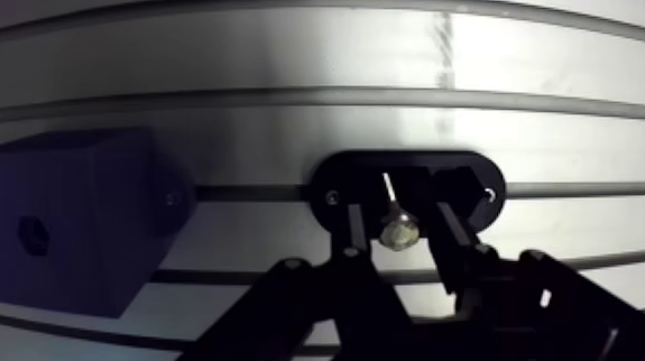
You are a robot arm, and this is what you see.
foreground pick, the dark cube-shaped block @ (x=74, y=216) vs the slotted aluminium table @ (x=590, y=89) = The dark cube-shaped block.
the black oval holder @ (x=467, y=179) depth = 8.2 inches.
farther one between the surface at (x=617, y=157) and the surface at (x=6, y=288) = The surface at (x=617, y=157).
